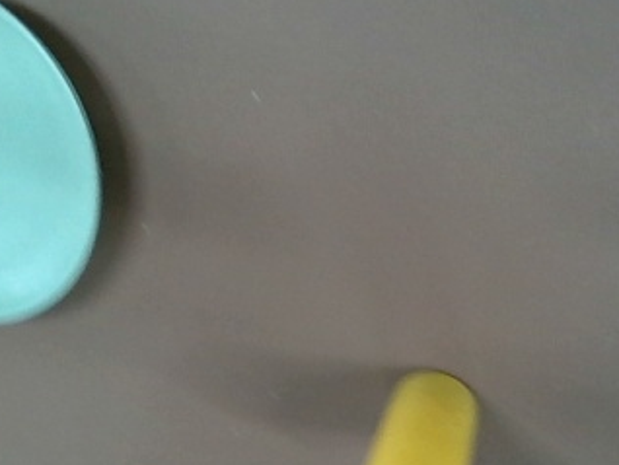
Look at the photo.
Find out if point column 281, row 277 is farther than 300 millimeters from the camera Yes
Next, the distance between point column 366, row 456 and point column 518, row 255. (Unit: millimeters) 154
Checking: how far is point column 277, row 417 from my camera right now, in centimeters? 45
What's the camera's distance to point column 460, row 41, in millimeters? 362
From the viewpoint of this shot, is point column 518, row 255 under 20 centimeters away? No
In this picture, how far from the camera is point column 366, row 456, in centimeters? 45
